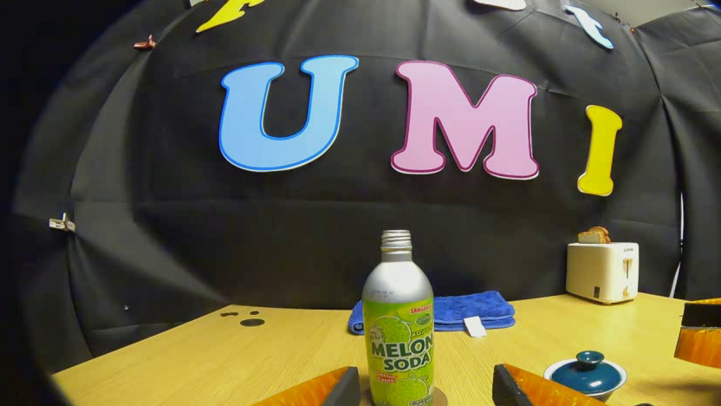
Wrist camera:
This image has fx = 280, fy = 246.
distance camera to the spot at (x=295, y=405) (centimetres): 9
depth reading for the spot at (x=303, y=338) (centimetres): 44
camera range to the spot at (x=419, y=232) (centimetres): 58
range the spot at (x=620, y=185) to the spot at (x=287, y=80) (centimetres): 92
the spot at (x=287, y=80) observed depth (centimetres): 59
the spot at (x=504, y=114) depth from viewpoint (centimetres): 56
the spot at (x=620, y=185) range from camera (centimetres): 52
